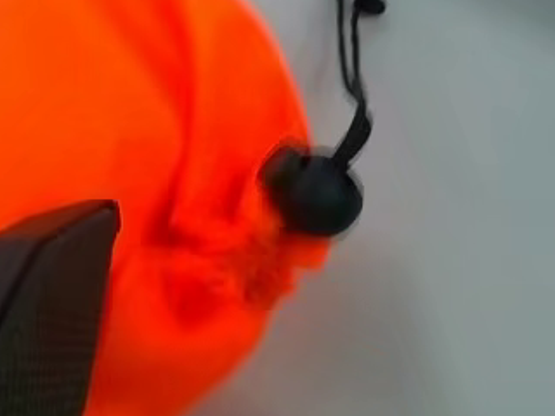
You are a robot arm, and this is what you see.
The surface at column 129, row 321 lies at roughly 11.2 cm from the camera.
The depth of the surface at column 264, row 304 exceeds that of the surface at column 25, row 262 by 5.1 cm.
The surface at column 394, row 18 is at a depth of 21.9 cm.
